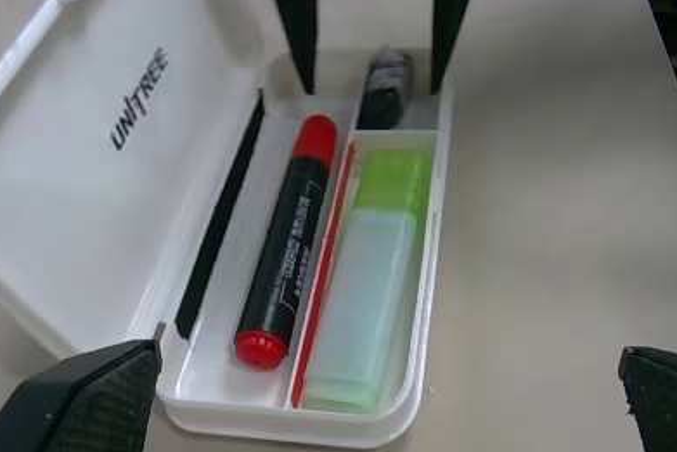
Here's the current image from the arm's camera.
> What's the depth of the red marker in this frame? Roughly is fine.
24 centimeters.
